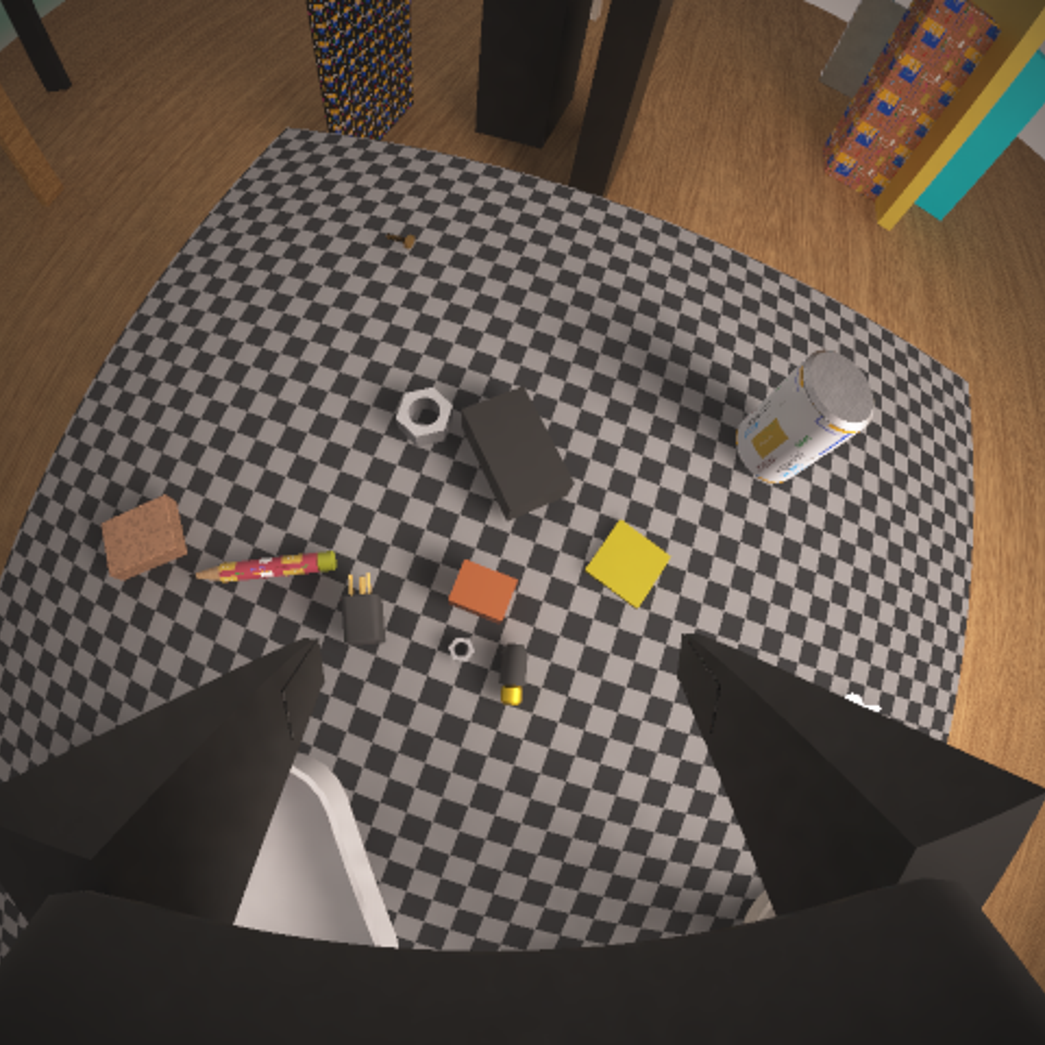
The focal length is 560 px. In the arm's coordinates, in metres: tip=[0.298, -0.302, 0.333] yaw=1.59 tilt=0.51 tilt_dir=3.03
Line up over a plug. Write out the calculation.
Plug: pixel (512, 673)
Spot straight below the gripper: (473, 670)
Gap right in the picture ~ 0.026 m
Gap up in the picture ~ -0.002 m
Picture right, in the arm's axes = (cos(yaw), sin(yaw)) = (cos(1.59), sin(1.59)) = (-0.019, 1.000)
Picture up, in the arm's axes = (-sin(yaw), cos(yaw)) = (-1.000, -0.019)
Move = gap right * picture right + gap up * picture up = 0.026 * (-0.019, 1.000) + (-0.002) * (-1.000, -0.019) = (0.002, 0.026) m
Target = tip + move = (0.298, -0.302) + (0.002, 0.026) = (0.300, -0.276) m
Distance to move = sqrt(0.002**2 + 0.026**2) = 0.026 m
Already lined up (within 0.02 m)? 0.026 >= 0.02, so no
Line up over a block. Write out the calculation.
Block: pixel (482, 591)
Spot straight below the gripper: (473, 670)
Gap right in the picture ~ 0.005 m
Gap up in the picture ~ 0.054 m
Picture right, in the arm's axes = (cos(yaw), sin(yaw)) = (cos(1.59), sin(1.59)) = (-0.019, 1.000)
Picture up, in the arm's axes = (-sin(yaw), cos(yaw)) = (-1.000, -0.019)
Move = gap right * picture right + gap up * picture up = 0.005 * (-0.019, 1.000) + 0.054 * (-1.000, -0.019) = (-0.054, 0.004) m
Target = tip + move = (0.298, -0.302) + (-0.054, 0.004) = (0.244, -0.298) m
Distance to move = sqrt((-0.054)**2 + 0.004**2) = 0.054 m
Already lined up (within 0.02 m)? 0.054 >= 0.02, so no
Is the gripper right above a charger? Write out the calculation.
Charger: pixel (362, 615)
Spot straight below the gripper: (473, 670)
Gap right in the picture ~ -0.075 m
Gap up in the picture ~ 0.036 m
Picture right, in the arm's axes = (cos(yaw), sin(yaw)) = (cos(1.59), sin(1.59)) = (-0.019, 1.000)
Picture up, in the arm's axes = (-sin(yaw), cos(yaw)) = (-1.000, -0.019)
Move = gap right * picture right + gap up * picture up = -0.075 * (-0.019, 1.000) + 0.036 * (-1.000, -0.019) = (-0.035, -0.076) m
Target = tip + move = (0.298, -0.302) + (-0.035, -0.076) = (0.263, -0.378) m
Distance to move = sqrt((-0.035)**2 + (-0.076)**2) = 0.084 m
Lined up (within 0.02 m)? 0.084 >= 0.02, so no
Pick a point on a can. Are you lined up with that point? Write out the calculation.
Can: pixel (804, 416)
Spot straight below the gripper: (473, 670)
Gap right in the picture ~ 0.230 m
Gap up in the picture ~ 0.161 m
Picture right, in the arm's axes = (cos(yaw), sin(yaw)) = (cos(1.59), sin(1.59)) = (-0.019, 1.000)
Picture up, in the arm's axes = (-sin(yaw), cos(yaw)) = (-1.000, -0.019)
Move = gap right * picture right + gap up * picture up = 0.230 * (-0.019, 1.000) + 0.161 * (-1.000, -0.019) = (-0.165, 0.227) m
Target = tip + move = (0.298, -0.302) + (-0.165, 0.227) = (0.133, -0.075) m
Distance to move = sqrt((-0.165)**2 + 0.227**2) = 0.281 m
Lined up (within 0.02 m)? 0.281 >= 0.02, so no
